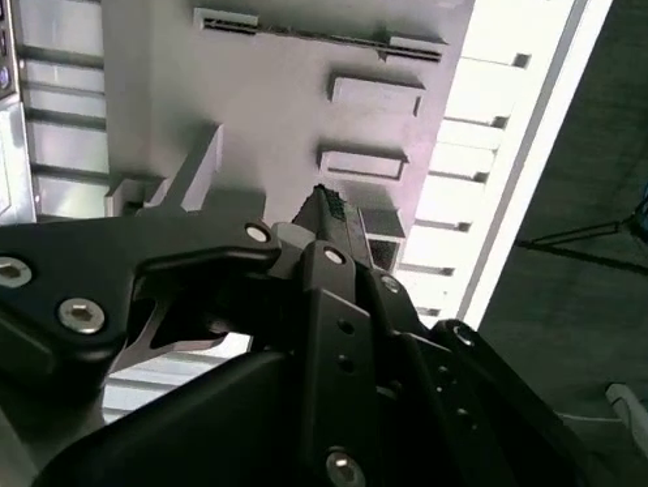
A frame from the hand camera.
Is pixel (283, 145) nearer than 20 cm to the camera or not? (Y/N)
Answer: N.
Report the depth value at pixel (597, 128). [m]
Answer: 1.220 m.
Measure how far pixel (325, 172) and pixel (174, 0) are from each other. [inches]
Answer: 5.4 in.
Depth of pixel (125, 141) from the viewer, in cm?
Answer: 34.1 cm.
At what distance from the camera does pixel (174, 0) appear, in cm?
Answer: 29.9 cm.
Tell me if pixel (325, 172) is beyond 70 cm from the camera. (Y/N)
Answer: N.
